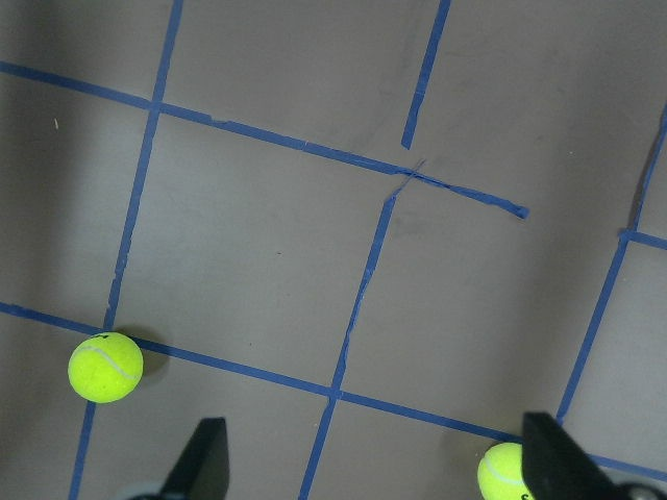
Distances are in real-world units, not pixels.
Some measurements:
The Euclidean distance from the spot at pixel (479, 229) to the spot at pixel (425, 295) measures 85 mm.
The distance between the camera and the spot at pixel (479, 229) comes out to 484 mm.
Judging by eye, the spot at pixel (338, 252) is 489 mm from the camera.
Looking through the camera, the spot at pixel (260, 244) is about 488 mm away.
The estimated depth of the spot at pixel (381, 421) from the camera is 514 mm.
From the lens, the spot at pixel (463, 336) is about 501 mm away.
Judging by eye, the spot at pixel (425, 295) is 495 mm from the camera.
